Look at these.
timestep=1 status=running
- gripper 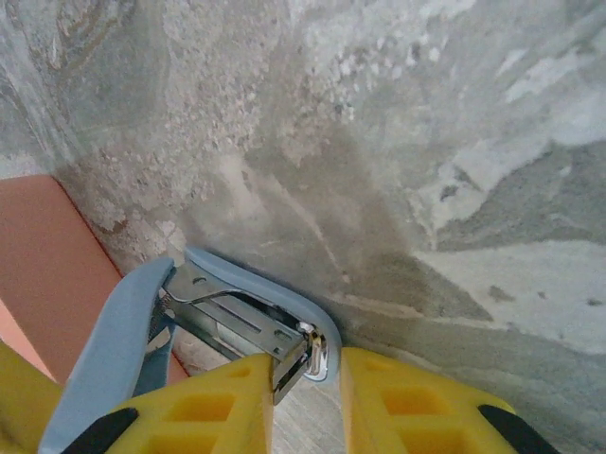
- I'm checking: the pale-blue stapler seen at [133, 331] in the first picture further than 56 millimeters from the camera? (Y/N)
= Y
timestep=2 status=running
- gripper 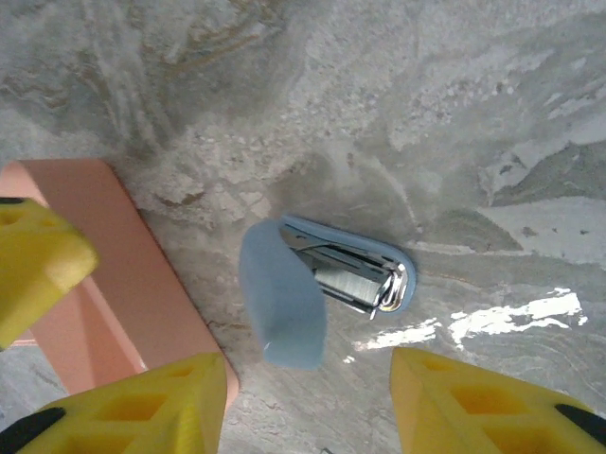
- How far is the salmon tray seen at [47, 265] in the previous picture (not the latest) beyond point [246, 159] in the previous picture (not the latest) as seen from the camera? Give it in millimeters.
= 70
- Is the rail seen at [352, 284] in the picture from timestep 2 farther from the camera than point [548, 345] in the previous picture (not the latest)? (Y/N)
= Y
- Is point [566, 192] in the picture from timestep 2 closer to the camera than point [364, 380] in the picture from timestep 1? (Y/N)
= N
